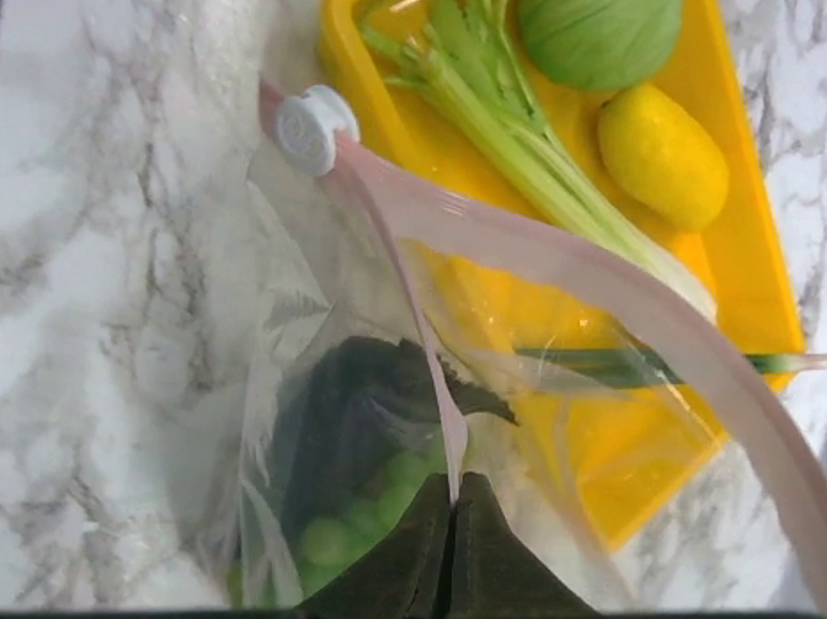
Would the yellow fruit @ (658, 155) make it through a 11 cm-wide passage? Yes
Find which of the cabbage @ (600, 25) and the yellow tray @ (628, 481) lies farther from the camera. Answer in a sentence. The yellow tray is the farther one.
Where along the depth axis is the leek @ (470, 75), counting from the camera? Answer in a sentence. It's about 40.4 cm away.
